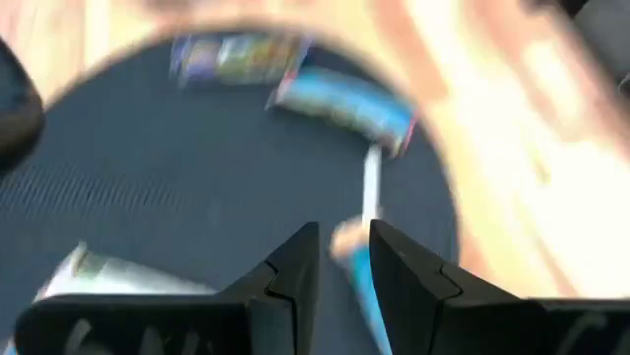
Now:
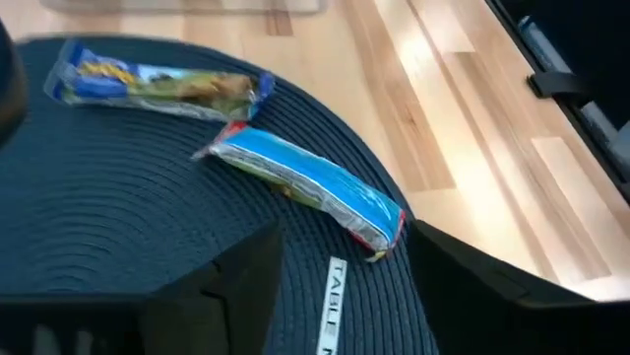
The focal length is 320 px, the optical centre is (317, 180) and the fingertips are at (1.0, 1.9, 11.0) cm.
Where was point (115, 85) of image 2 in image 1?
[207, 66]
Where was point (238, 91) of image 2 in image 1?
[286, 53]
